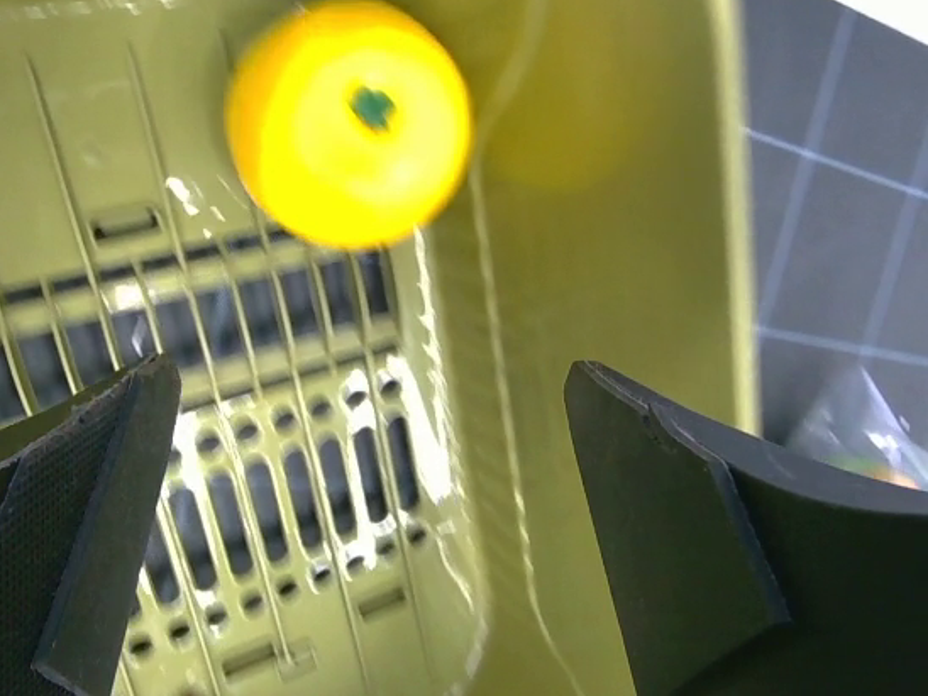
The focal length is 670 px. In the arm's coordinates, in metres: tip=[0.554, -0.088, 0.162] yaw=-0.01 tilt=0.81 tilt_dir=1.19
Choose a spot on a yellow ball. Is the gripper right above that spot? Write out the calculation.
Yellow ball: at (346, 107)
Spot straight below the gripper: (263, 299)
Offset right in the picture: about 0.009 m
Offset up in the picture: about 0.064 m
Picture right, in the arm's axes = (cos(yaw), sin(yaw)) = (cos(-0.01), sin(-0.01)) = (1.000, -0.010)
Picture up, in the arm's axes = (-sin(yaw), cos(yaw)) = (0.010, 1.000)
Move = offset right * picture right + offset up * picture up = 0.009 * (1.000, -0.010) + 0.064 * (0.010, 1.000) = (0.010, 0.064) m
New position = tip + move = (0.554, -0.088) + (0.010, 0.064) = (0.564, -0.024) m
Length of the move = sqrt(0.010^2 + 0.064^2) = 0.065 m
Lined up (within 0.02 m)? 0.065 >= 0.02, so no
